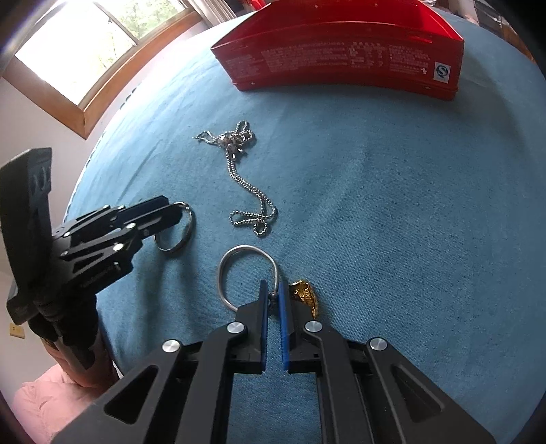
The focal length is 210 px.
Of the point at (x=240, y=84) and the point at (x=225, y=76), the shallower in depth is the point at (x=240, y=84).
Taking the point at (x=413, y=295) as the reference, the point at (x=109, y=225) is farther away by 5.0 cm.
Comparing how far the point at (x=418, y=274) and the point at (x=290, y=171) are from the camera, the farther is the point at (x=290, y=171).
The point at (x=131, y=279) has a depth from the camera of 18.4 cm.
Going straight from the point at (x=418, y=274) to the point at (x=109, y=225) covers 23.6 cm.
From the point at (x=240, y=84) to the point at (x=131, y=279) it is 24.8 cm.
